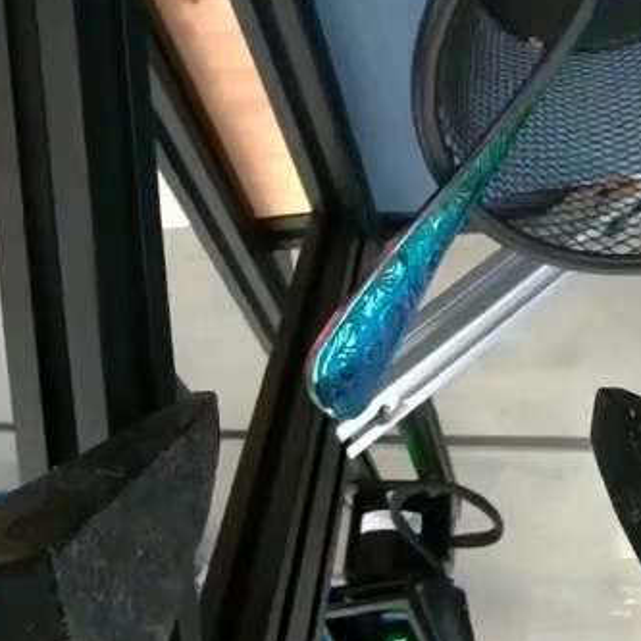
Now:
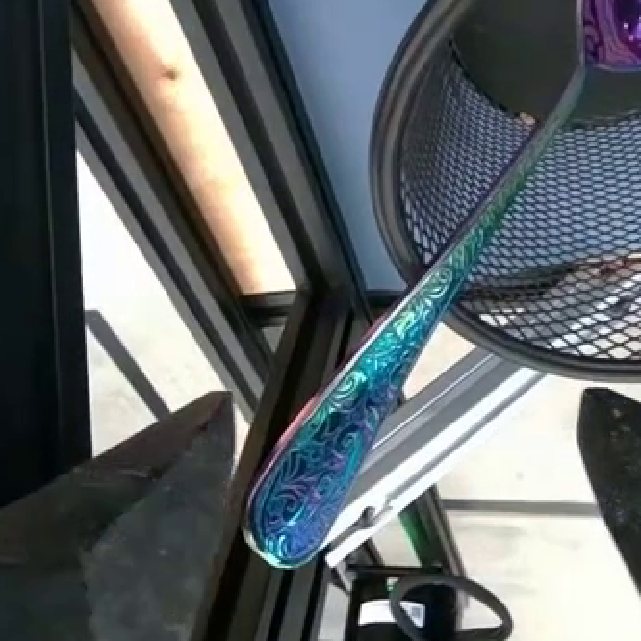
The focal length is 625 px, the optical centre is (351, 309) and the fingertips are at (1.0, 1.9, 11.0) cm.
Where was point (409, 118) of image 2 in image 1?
[447, 38]
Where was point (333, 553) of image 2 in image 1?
[353, 446]
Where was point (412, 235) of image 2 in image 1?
[444, 140]
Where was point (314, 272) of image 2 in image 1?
[330, 195]
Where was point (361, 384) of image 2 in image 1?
[402, 271]
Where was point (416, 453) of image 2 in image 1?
[430, 355]
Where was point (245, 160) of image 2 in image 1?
[269, 86]
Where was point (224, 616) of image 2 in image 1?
[259, 512]
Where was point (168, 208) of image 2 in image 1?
[190, 132]
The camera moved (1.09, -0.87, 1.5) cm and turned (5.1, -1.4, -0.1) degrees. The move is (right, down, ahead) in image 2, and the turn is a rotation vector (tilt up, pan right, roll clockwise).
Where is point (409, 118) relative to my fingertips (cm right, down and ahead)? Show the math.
Same point in image 1: (447, 38)
Lens distortion: small
Without the rotation = (447, 38) rotated by (-5.1, 1.4, 0.1) degrees = (460, 101)
Disparity in x = 460 - 409 = 51 px
Pixels from centre = 460 - 351 = 109 px
Depth = (focal length * move right - pixels from centre * move ahead) / disparity = (625 * 1.09 - 109 * 1.5) / 51 = (681.25 - 163.5) / 51 = 517.75 / 51 = 10.2 cm
Right of the camera = (x - centre x) * depth / focal length = (409 - 351) * 10.2 / 625 = 0.9 cm
Down from the camera = (y - centre y) * depth / focal length = (118 - 309) * 10.2 / 625 = -3.1 cm
Offset = (right, down, depth) - fingertips = (0.9, -3.1, 10.2) - (1.0, 1.9, 11.0) = (-0.1, -5.0, -0.8) cm
If I closed now, would that point be between the fingertips? no
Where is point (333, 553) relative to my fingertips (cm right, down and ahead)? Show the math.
Same point in image 1: (353, 446)
Lens distortion: small
Without the rotation = (353, 446) rotated by (-5.1, 1.4, 0.1) degrees = (368, 506)
Disparity in y = 506 - 553 = -47 px
Pixels from centre = 506 - 309 = 197 px
Depth = (focal length * move down - pixels from centre * move ahead) / disparity = (625 * (-0.87) - 197 * 1.5) / (-47) = (-543.75 - 295.5) / (-47) = -839.25 / (-47) = 17.9 cm
Right of the camera = (x - centre x) * depth / focal length = (333 - 351) * 17.9 / 625 = -0.5 cm
Down from the camera = (y - centre y) * depth / focal length = (553 - 309) * 17.9 / 625 = 7.0 cm
Offset = (right, down, depth) - fingertips = (-0.5, 7.0, 17.9) - (1.0, 1.9, 11.0) = (-1.5, 5.1, 6.9) cm
If I closed now, would that point be between the fingertips? no
